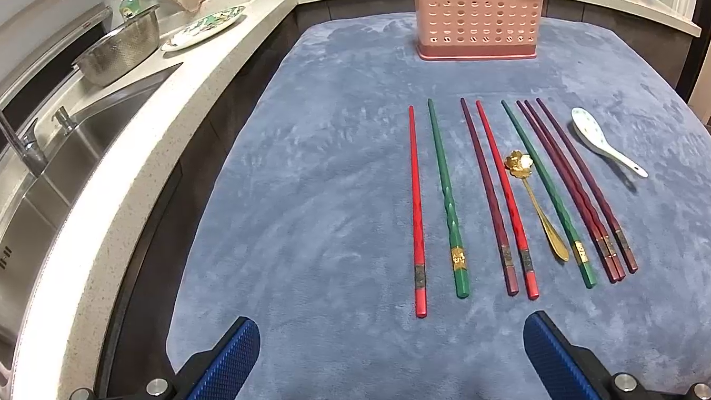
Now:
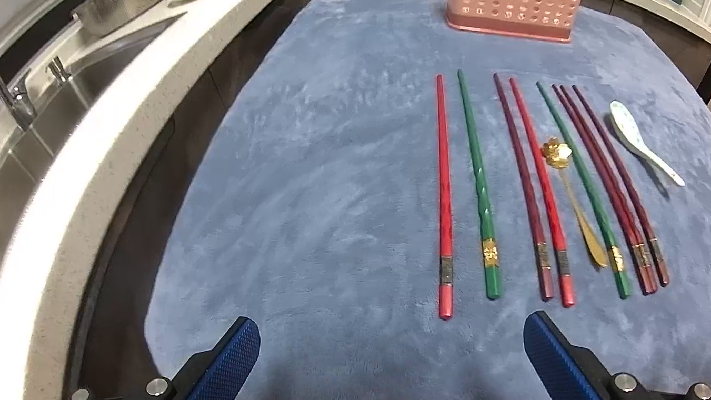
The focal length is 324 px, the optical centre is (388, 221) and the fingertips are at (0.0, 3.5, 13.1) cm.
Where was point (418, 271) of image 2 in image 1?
[397, 279]
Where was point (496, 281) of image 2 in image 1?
[463, 282]
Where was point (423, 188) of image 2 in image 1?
[399, 208]
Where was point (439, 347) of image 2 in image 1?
[418, 342]
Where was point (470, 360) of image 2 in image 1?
[445, 351]
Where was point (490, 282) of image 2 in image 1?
[459, 283]
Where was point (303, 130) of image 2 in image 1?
[295, 168]
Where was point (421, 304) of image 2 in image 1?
[400, 306]
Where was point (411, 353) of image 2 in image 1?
[394, 348]
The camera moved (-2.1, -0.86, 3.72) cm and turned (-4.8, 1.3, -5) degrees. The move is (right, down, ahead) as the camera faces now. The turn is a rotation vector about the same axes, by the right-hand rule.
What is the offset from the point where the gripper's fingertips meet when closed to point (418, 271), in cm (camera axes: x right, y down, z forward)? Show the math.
Same point in image 1: (397, 279)
Lens distortion: small
With the camera's turn undone = (397, 279) rotated by (4.8, -1.3, 5) degrees = (386, 252)
Shift in x = 386 - 418 = -32 px
Pixels from centre = 386 - 388 = -2 px
Depth = (focal length × move right - pixels from centre × move ahead) / shift = (324 × (-2.1) - (-2) × 3.72) / (-32) = (-680.4 - (-7.44)) / (-32) = -672.96 / (-32) = 21.0 cm
Right of the camera = (x - centre x) × depth / focal length = (418 - 388) × 21.0 / 324 = 1.9 cm
Down from the camera = (y - centre y) × depth / focal length = (271 - 221) × 21.0 / 324 = 3.2 cm
From the fingertips = (right, down, depth) - fingertips = (1.9, 3.2, 21.0) - (0.0, 3.5, 13.1) = (1.9, -0.3, 7.9) cm
Is that point where the fingertips would close? no
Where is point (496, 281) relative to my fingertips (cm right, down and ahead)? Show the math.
Same point in image 1: (463, 282)
Lens distortion: small
With the camera's turn undone = (463, 282) rotated by (4.8, -1.3, 5) degrees = (450, 260)
Shift in x = 450 - 496 = -46 px
Pixels from centre = 450 - 388 = 62 px
Depth = (focal length × move right - pixels from centre × move ahead) / shift = (324 × (-2.1) - 62 × 3.72) / (-46) = (-680.4 - 230.64) / (-46) = -911.04 / (-46) = 19.8 cm
Right of the camera ≈ 6.9 cm
Down from the camera ≈ 3.9 cm
From the fingertips = (right, down, depth) - fingertips = (6.9, 3.9, 19.8) - (0.0, 3.5, 13.1) = (6.9, 0.4, 6.7) cm
Is that point where the fingertips would close? no
